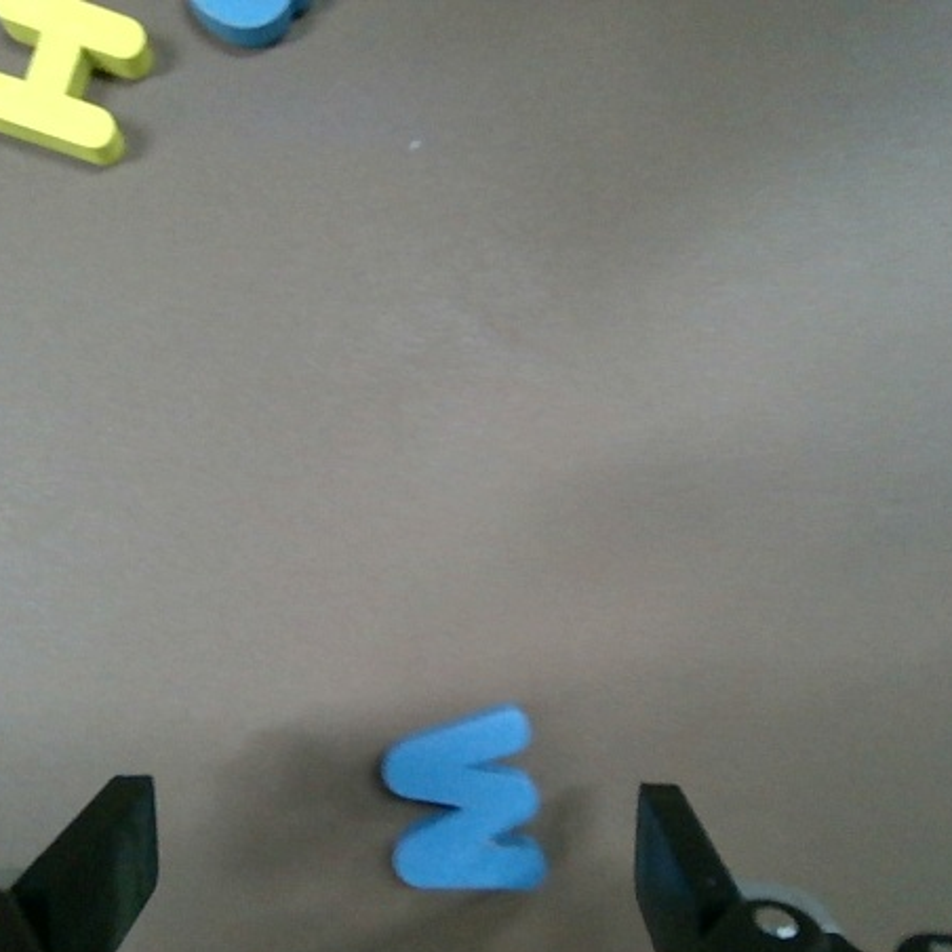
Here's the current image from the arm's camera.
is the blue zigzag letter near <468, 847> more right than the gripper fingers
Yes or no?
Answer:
yes
